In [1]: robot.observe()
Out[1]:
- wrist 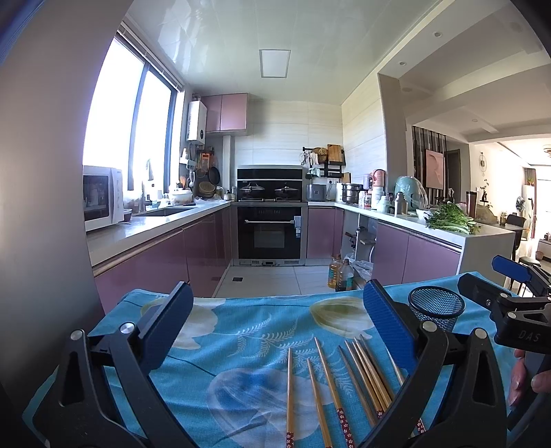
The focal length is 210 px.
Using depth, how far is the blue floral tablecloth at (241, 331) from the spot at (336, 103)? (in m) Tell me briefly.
It comes to 3.22 m.

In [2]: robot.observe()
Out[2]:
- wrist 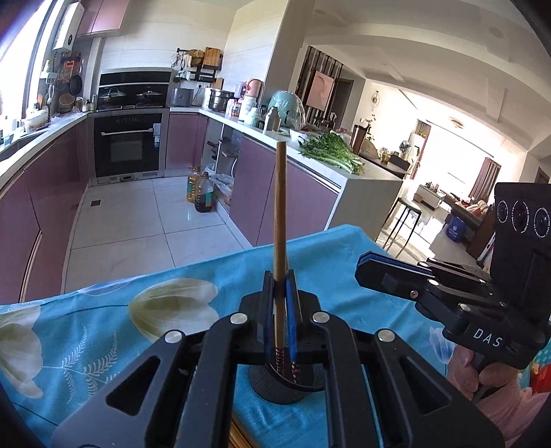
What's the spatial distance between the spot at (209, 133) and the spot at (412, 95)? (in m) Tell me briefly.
Roughly 4.65 m in a straight line.

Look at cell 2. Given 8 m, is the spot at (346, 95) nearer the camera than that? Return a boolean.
True

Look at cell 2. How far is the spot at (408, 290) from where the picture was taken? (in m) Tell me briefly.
It's roughly 0.16 m from the lens.

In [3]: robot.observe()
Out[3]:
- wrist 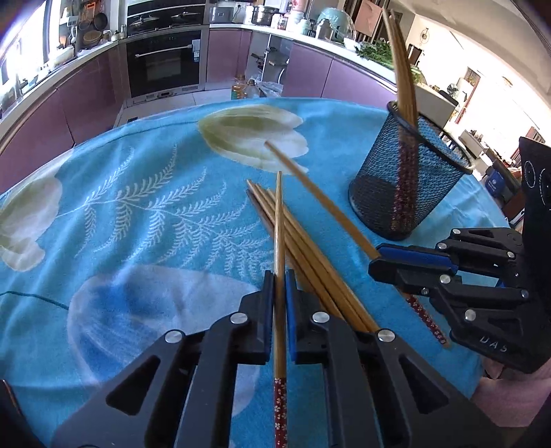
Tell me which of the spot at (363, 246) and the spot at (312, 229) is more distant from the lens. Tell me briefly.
It's the spot at (312, 229).

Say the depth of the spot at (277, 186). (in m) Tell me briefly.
I'd say 0.16 m.

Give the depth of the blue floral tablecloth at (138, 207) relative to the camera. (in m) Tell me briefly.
It's 0.14 m away.

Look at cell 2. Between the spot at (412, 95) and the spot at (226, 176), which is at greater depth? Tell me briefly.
The spot at (412, 95), by depth.

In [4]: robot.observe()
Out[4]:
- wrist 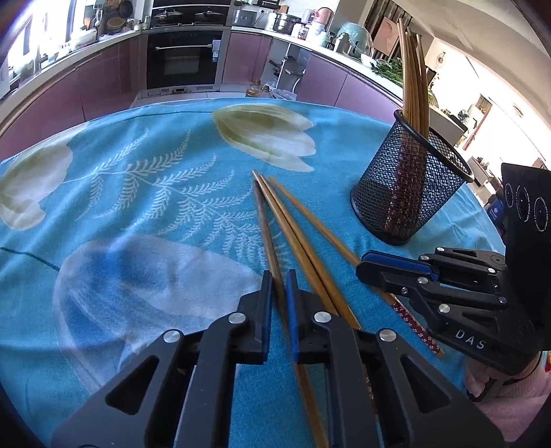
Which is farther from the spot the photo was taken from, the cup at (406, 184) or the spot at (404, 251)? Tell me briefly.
the spot at (404, 251)

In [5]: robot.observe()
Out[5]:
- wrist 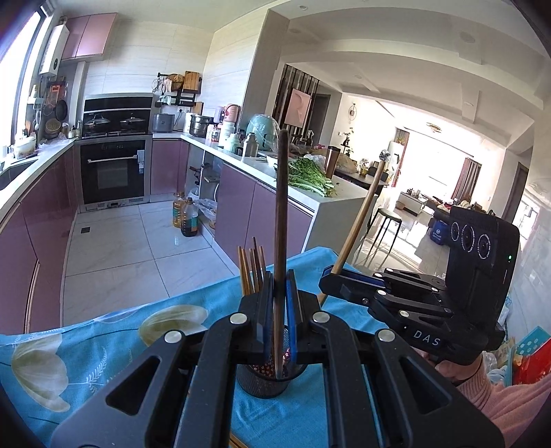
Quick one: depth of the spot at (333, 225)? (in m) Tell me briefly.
That's 0.94 m.

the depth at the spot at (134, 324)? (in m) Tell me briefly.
Estimated at 0.26 m.

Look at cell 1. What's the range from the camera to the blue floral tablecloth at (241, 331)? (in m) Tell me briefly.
I'd estimate 0.30 m.

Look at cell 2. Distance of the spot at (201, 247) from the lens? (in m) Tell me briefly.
That's 1.40 m.

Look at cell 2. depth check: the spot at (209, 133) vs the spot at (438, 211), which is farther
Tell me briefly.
The spot at (438, 211), I'd say.

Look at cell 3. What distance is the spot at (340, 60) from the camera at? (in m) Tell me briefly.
Close to 0.71 m.

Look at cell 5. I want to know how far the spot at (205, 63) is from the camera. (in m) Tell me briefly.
I'd say 2.06 m.

